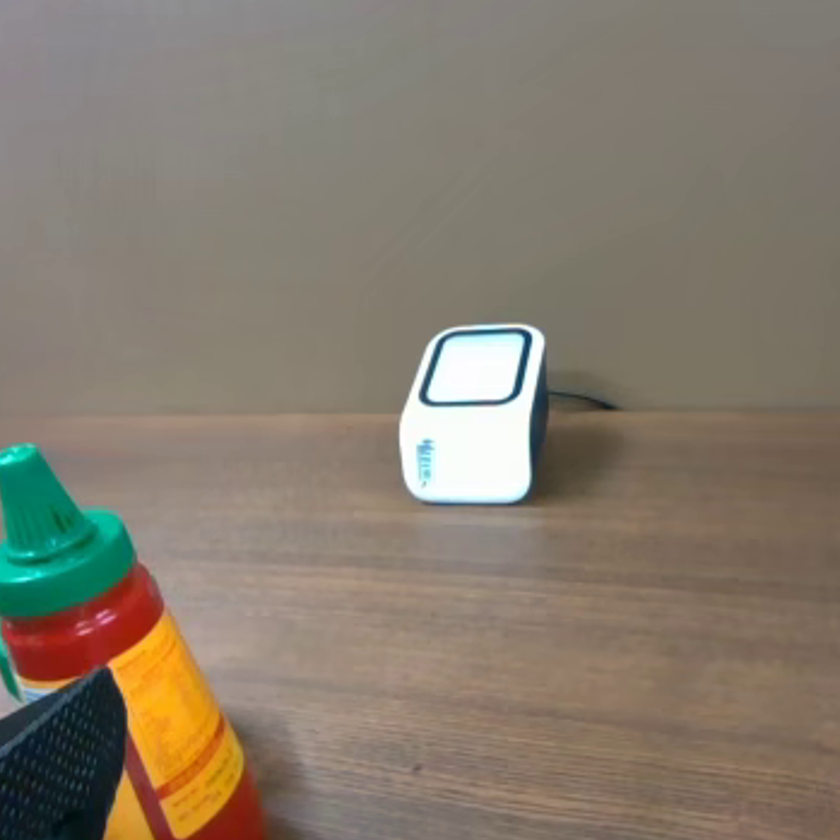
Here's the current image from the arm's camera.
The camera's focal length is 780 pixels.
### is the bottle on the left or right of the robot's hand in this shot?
left

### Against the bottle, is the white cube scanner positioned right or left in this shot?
right

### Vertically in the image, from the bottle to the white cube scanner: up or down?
up

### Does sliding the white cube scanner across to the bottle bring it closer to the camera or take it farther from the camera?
closer

